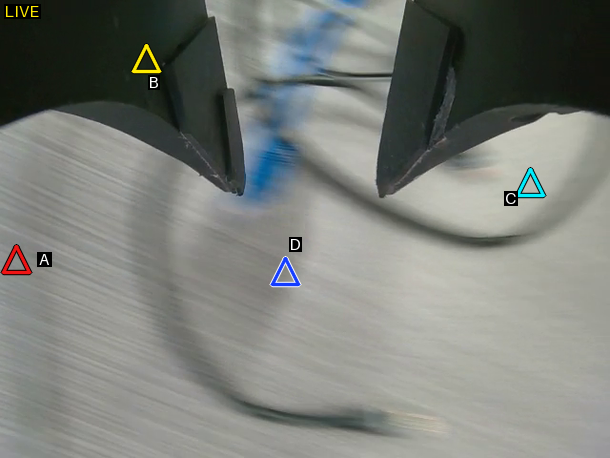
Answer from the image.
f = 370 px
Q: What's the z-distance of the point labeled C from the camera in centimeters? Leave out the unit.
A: 27.0
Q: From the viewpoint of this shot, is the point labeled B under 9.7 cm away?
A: yes
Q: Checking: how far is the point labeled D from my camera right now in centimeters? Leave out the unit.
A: 23.0
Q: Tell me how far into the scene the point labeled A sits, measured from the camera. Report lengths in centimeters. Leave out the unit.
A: 20.2
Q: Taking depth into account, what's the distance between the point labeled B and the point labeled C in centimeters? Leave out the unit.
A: 28.3
